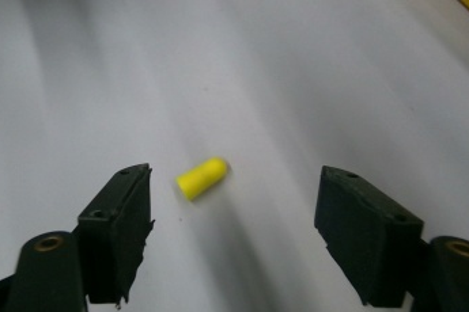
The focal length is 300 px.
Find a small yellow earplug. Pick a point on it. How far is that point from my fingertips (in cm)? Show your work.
Where the fingertips would meet: pixel (228, 179), depth ≈ 11.2 cm
Small yellow earplug: pixel (204, 175), depth ≈ 13.8 cm
Ahead = object depth − fingertip depth = 13.8 − 11.2 = 2.6 cm
Right of the fingertips ≈ -0.9 cm
Down from the fingertips ≈ 0.0 cm
Distance = √(ahead² + right² + down²) = √(2.6² + (-0.9)² + 0.0²) = 2.8 cm
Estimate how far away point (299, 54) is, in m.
0.165
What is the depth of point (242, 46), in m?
0.173
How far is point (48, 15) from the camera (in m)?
0.207
